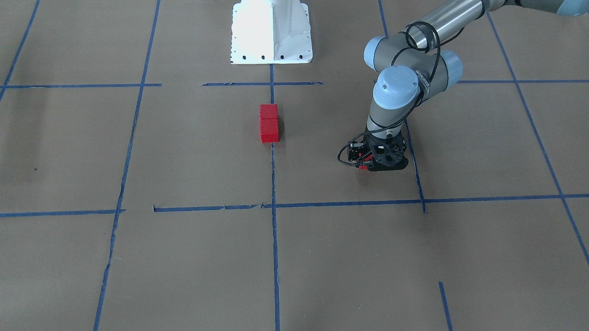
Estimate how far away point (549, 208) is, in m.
0.867
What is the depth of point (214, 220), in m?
0.813
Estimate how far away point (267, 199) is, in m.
0.843
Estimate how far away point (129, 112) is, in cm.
92.8
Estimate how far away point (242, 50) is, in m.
1.027
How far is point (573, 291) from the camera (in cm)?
78.1
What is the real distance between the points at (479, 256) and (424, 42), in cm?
54.5
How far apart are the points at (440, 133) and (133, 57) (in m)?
0.983
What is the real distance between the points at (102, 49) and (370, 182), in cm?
93.7
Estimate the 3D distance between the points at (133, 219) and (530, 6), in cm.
109.4
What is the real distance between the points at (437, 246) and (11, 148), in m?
1.159
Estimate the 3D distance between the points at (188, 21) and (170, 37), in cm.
8.5
